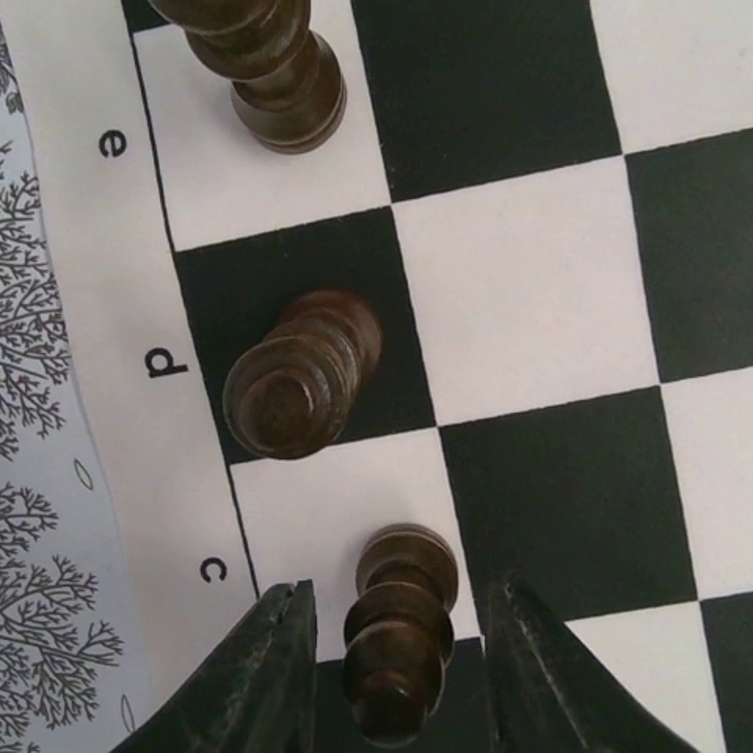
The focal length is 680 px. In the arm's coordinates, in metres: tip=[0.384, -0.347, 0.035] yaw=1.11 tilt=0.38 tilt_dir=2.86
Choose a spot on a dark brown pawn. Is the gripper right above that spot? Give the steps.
Dark brown pawn: at (399, 626)
Spot straight below the gripper: (398, 620)
Error right in the image ~ 0.001 m
Error up in the image ~ 0.004 m
Image right, in the arm's axes = (cos(yaw), sin(yaw)) = (cos(1.11), sin(1.11)) = (0.445, 0.896)
Image up, in the arm's axes = (-sin(yaw), cos(yaw)) = (-0.896, 0.445)
Move = error right * image right + error up * image up = 0.001 * (0.445, 0.896) + 0.004 * (-0.896, 0.445) = (-0.003, 0.003) m
Goal = tip + move = (0.384, -0.347) + (-0.003, 0.003) = (0.381, -0.344) m
Length of the move = sqrt((-0.003)**2 + 0.003**2) = 0.004 m
Lined up (within 0.02 m)? 0.004 < 0.02, so yes
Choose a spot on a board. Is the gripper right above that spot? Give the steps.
Board: at (672, 210)
Spot straight below the gripper: (398, 620)
Error right in the image ~ 0.044 m
Error up in the image ~ 0.058 m
Image right, in the arm's axes = (cos(yaw), sin(yaw)) = (cos(1.11), sin(1.11)) = (0.445, 0.896)
Image up, in the arm's axes = (-sin(yaw), cos(yaw)) = (-0.896, 0.445)
Move = error right * image right + error up * image up = 0.044 * (0.445, 0.896) + 0.058 * (-0.896, 0.445) = (-0.032, 0.065) m
Goal = tip + move = (0.384, -0.347) + (-0.032, 0.065) = (0.352, -0.282) m
Length of the move = sqrt((-0.032)**2 + 0.065**2) = 0.072 m
Lined up (within 0.02 m)? 0.072 >= 0.02, so no
